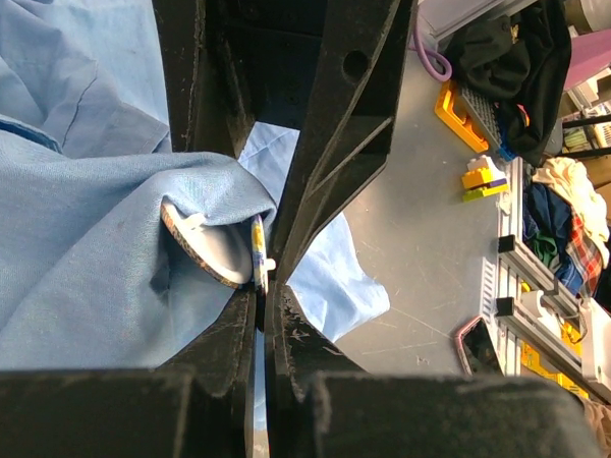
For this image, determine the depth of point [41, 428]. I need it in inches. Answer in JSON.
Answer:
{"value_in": 1.1}
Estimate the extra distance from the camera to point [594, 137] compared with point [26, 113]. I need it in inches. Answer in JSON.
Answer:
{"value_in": 103.8}
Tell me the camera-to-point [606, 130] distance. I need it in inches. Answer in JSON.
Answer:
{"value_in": 117.6}
